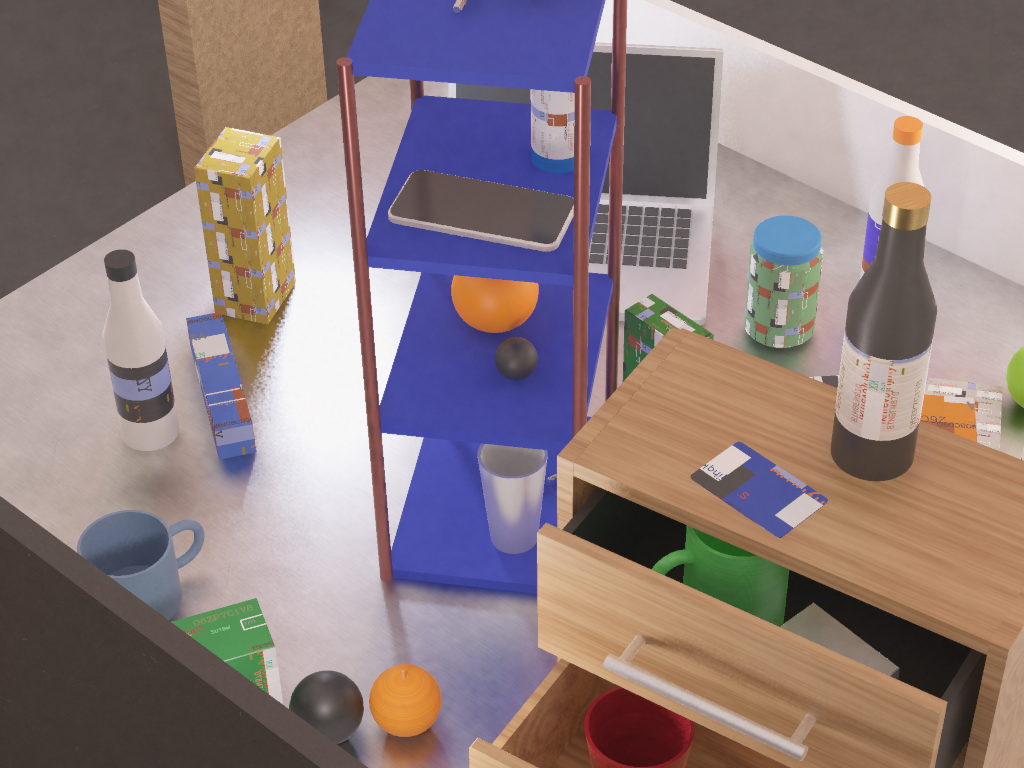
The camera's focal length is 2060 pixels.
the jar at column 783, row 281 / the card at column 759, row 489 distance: 2.4 feet
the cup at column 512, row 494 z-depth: 6.4 feet
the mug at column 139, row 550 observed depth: 6.6 feet
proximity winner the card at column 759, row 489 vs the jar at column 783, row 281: The card
